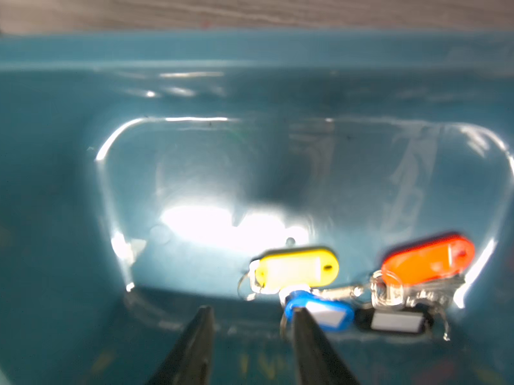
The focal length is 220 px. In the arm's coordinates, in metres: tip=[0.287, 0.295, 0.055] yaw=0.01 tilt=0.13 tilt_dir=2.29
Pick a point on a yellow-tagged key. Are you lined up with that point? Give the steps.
Yellow-tagged key: pixel (297, 266)
Spot straight below the gripper: (266, 258)
Offset right in the image ~ 0.019 m
Offset up in the image ~ -0.004 m
Image right, in the arm's axes = (cos(yaw), sin(yaw)) = (cos(0.01), sin(0.01)) = (1.000, 0.010)
Image up, in the arm's axes = (-sin(yaw), cos(yaw)) = (-0.010, 1.000)
Move = offset right * image right + offset up * image up = 0.019 * (1.000, 0.010) + (-0.004) * (-0.010, 1.000) = (0.019, -0.004) m
Goal = tip + move = (0.287, 0.295) + (0.019, -0.004) = (0.306, 0.291) m
Distance to move = sqrt(0.019**2 + (-0.004)**2) = 0.019 m
Lined up (within 0.02 m)? 0.019 < 0.02, so yes
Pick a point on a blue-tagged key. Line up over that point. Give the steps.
Blue-tagged key: pixel (323, 310)
Spot straight below the gripper: (266, 258)
Offset right in the image ~ 0.038 m
Offset up in the image ~ -0.034 m
Image right, in the arm's axes = (cos(yaw), sin(yaw)) = (cos(0.01), sin(0.01)) = (1.000, 0.010)
Image up, in the arm's axes = (-sin(yaw), cos(yaw)) = (-0.010, 1.000)
Move = offset right * image right + offset up * image up = 0.038 * (1.000, 0.010) + (-0.034) * (-0.010, 1.000) = (0.038, -0.034) m
Goal = tip + move = (0.287, 0.295) + (0.038, -0.034) = (0.325, 0.261) m
Distance to move = sqrt(0.038**2 + (-0.034)**2) = 0.051 m
Already lined up (within 0.02 m)? 0.051 >= 0.02, so no
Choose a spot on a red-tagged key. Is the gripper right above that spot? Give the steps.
Red-tagged key: pixel (426, 260)
Spot straight below the gripper: (266, 258)
Offset right in the image ~ 0.092 m
Offset up in the image ~ 0.004 m
Image right, in the arm's axes = (cos(yaw), sin(yaw)) = (cos(0.01), sin(0.01)) = (1.000, 0.010)
Image up, in the arm's axes = (-sin(yaw), cos(yaw)) = (-0.010, 1.000)
Move = offset right * image right + offset up * image up = 0.092 * (1.000, 0.010) + 0.004 * (-0.010, 1.000) = (0.092, 0.005) m
Goal = tip + move = (0.287, 0.295) + (0.092, 0.005) = (0.379, 0.300) m
Distance to move = sqrt(0.092**2 + 0.005**2) = 0.092 m
Lined up (within 0.02 m)? 0.092 >= 0.02, so no
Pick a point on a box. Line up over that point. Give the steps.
Box: pixel (260, 100)
Spot straight below the gripper: (266, 258)
Offset right in the image ~ -0.004 m
Offset up in the image ~ 0.083 m
Image right, in the arm's axes = (cos(yaw), sin(yaw)) = (cos(0.01), sin(0.01)) = (1.000, 0.010)
Image up, in the arm's axes = (-sin(yaw), cos(yaw)) = (-0.010, 1.000)
Move = offset right * image right + offset up * image up = -0.004 * (1.000, 0.010) + 0.083 * (-0.010, 1.000) = (-0.005, 0.083) m
Goal = tip + move = (0.287, 0.295) + (-0.005, 0.083) = (0.282, 0.378) m
Distance to move = sqrt((-0.005)**2 + 0.083**2) = 0.083 m
Already lined up (within 0.02 m)? 0.083 >= 0.02, so no
